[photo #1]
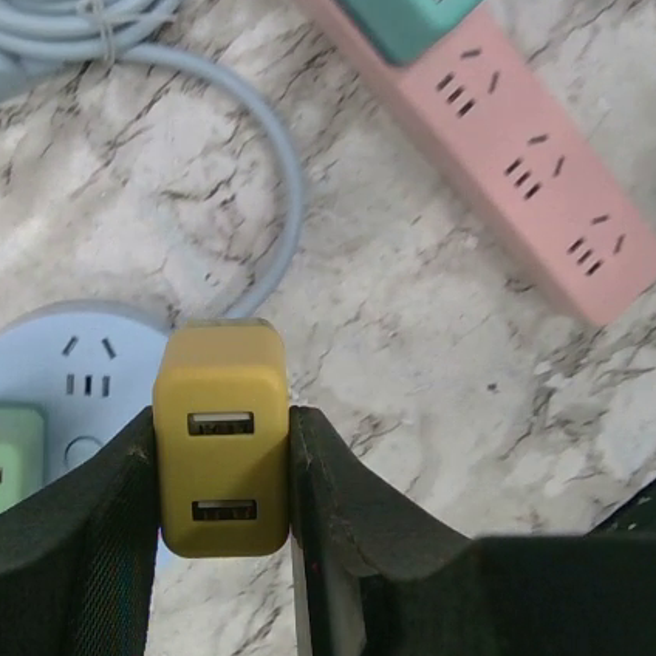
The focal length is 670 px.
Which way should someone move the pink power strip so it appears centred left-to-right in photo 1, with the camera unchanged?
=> Left.
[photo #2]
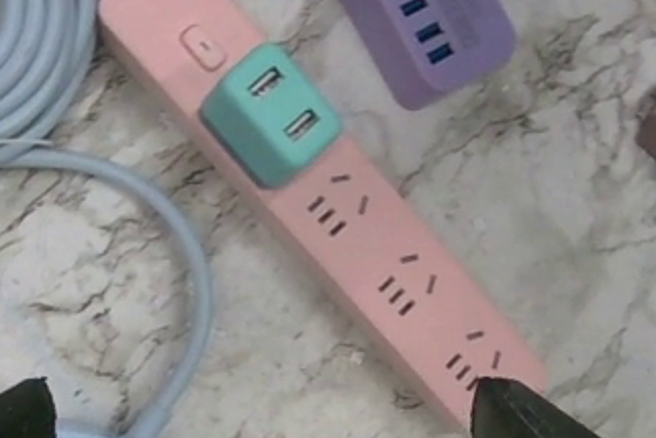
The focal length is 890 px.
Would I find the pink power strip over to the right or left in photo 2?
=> Left.
